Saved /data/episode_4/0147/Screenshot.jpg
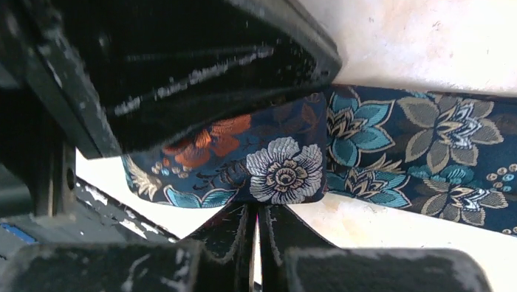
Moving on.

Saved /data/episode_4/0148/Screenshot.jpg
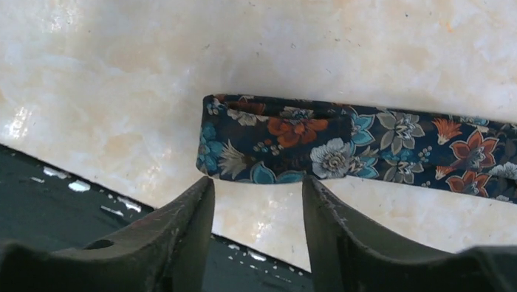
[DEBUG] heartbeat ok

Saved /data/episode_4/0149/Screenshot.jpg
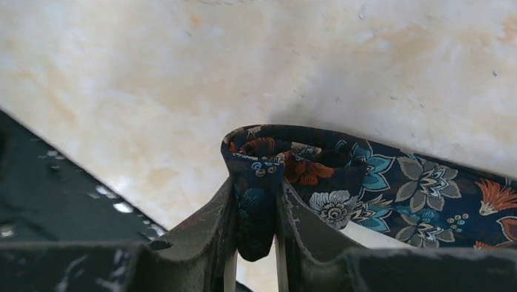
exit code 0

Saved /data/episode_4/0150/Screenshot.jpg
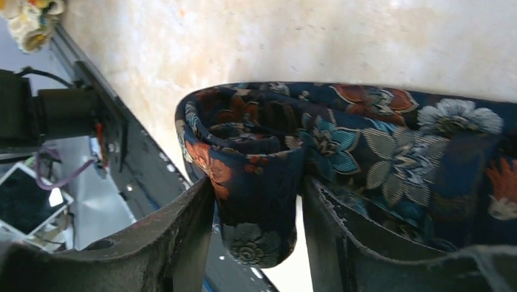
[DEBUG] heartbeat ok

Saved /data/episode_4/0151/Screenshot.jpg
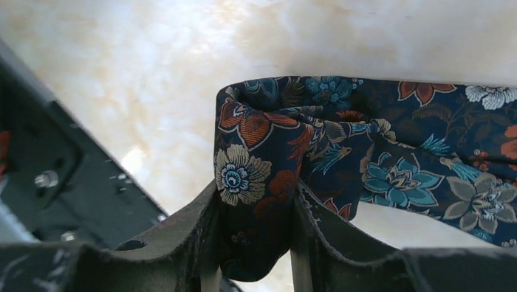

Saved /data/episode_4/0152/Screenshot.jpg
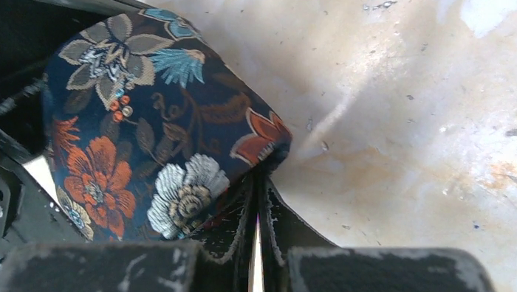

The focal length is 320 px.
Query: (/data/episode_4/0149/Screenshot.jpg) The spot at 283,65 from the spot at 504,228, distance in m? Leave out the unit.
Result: 0.144
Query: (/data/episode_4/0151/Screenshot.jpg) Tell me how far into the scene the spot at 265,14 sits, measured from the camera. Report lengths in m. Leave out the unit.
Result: 0.184
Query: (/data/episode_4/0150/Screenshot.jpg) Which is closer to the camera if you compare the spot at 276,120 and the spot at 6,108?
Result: spot at 276,120
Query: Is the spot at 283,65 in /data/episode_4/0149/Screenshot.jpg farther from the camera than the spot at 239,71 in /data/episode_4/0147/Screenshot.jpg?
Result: yep
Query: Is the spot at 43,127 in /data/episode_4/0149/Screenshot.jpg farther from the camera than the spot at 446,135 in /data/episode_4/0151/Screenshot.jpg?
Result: yep
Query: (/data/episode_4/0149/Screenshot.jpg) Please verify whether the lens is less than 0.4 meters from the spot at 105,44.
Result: yep
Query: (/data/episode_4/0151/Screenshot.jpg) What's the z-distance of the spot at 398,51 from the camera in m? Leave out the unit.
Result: 0.166
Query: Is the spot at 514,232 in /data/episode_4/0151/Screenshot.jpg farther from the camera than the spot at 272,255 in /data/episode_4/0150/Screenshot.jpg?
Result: yep
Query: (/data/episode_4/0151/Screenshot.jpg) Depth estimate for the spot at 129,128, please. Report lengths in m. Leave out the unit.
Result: 0.232
